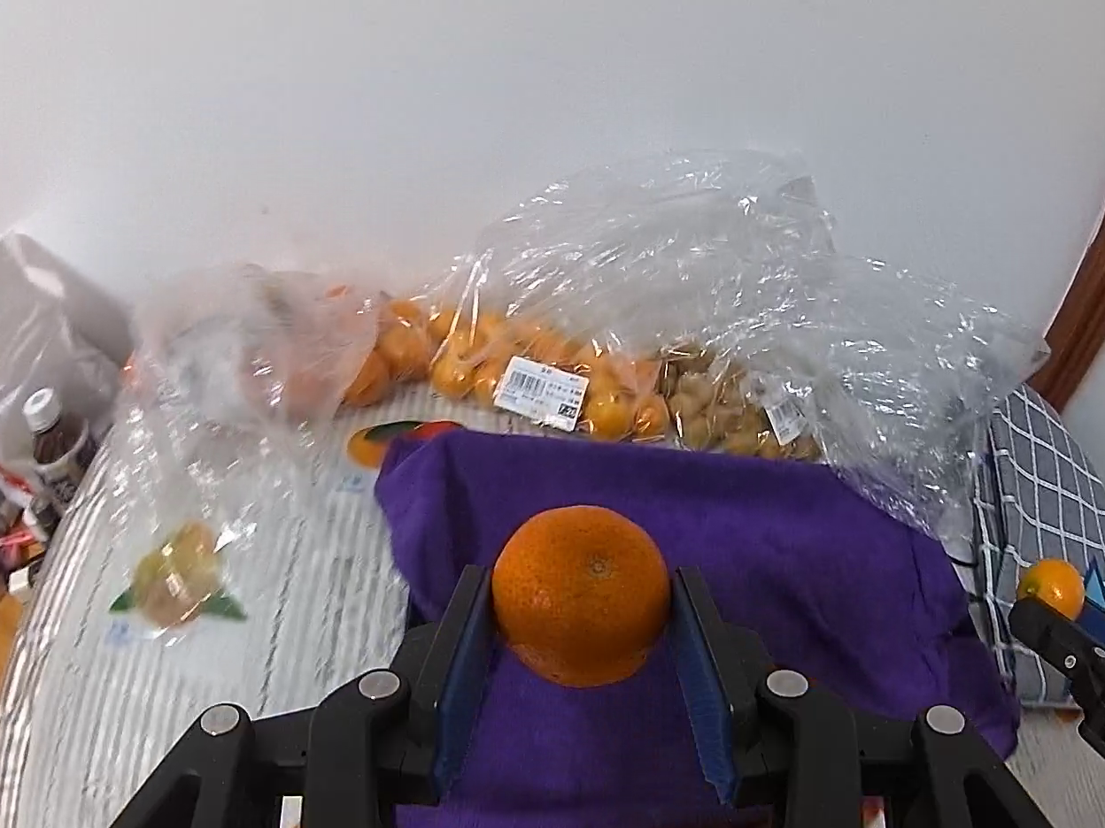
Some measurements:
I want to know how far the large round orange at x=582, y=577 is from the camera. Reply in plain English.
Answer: From where the picture was taken, the large round orange at x=582, y=577 is about 4.3 inches away.
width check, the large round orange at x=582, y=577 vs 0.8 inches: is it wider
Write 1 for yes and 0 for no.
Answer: 1
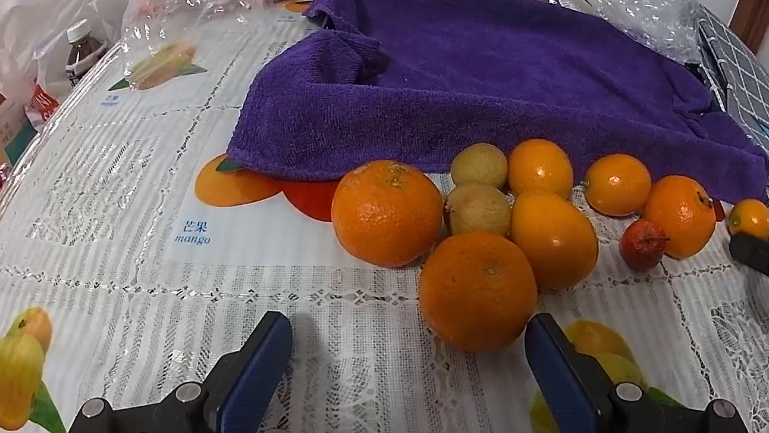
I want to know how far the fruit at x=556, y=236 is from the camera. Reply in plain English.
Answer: From where the picture was taken, the fruit at x=556, y=236 is about 5.0 inches away.
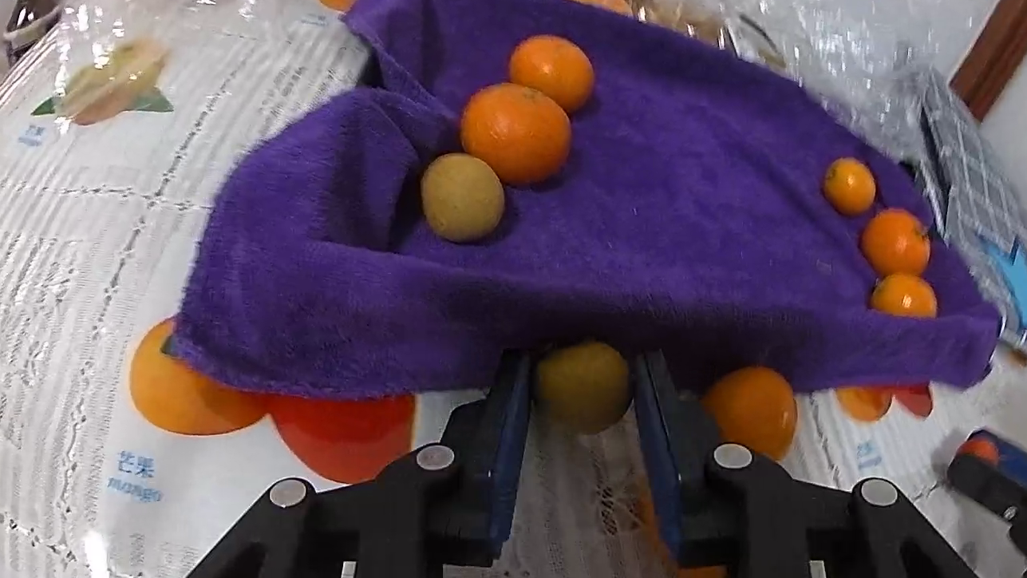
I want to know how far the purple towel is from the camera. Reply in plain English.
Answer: From where the picture was taken, the purple towel is about 8.1 inches away.
